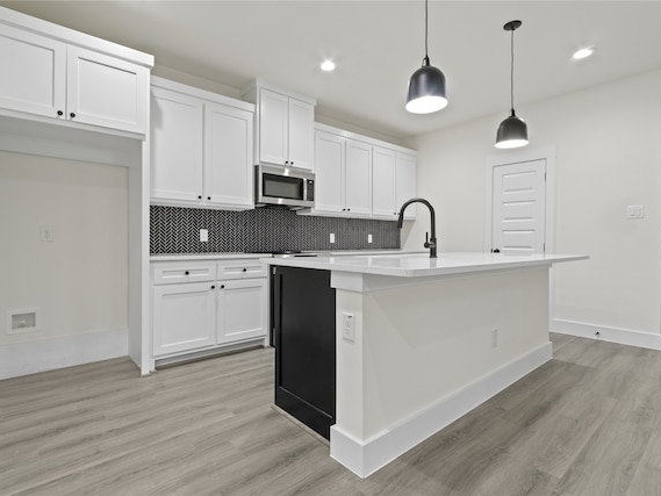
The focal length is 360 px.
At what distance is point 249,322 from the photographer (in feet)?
11.3

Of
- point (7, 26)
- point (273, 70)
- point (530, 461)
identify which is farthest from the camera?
point (273, 70)

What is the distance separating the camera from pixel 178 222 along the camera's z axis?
3495 millimetres

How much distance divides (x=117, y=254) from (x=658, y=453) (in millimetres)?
3934

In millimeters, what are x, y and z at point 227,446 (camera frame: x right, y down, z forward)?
(-524, 1004, 1809)

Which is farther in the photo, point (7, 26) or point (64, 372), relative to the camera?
point (64, 372)

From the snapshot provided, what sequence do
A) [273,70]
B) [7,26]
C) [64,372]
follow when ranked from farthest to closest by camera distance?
[273,70], [64,372], [7,26]

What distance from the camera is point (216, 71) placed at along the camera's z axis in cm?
356

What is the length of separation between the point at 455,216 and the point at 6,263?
16.5 feet

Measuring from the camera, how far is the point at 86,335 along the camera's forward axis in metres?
3.05

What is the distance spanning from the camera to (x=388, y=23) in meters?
2.78

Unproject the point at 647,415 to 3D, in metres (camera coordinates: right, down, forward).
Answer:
(1.89, 1.00, 2.19)

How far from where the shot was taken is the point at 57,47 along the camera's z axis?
2.39 meters

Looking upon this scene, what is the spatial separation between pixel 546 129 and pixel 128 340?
5.05m

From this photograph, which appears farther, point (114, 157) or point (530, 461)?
point (114, 157)

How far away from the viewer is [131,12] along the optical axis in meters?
2.60

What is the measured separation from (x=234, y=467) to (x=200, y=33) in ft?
10.1

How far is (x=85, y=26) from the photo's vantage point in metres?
2.79

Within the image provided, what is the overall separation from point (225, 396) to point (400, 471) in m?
1.27

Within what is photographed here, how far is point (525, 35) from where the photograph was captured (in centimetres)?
297

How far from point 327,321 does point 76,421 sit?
1590 mm

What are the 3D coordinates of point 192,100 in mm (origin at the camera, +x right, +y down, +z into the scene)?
(-1253, -1335, 3235)

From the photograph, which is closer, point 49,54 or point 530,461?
point 530,461
